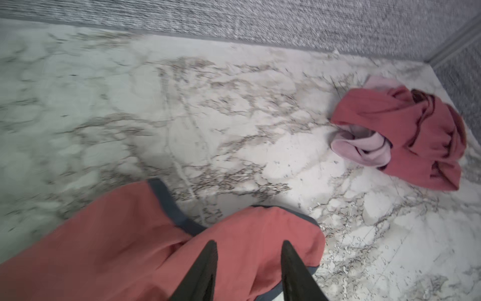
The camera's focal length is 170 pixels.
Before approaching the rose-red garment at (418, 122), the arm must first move thirty centimetres right and zero centimetres up.
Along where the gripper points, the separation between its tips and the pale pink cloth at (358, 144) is twenty-two centimetres.
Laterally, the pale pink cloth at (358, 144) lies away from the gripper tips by twenty centimetres right.
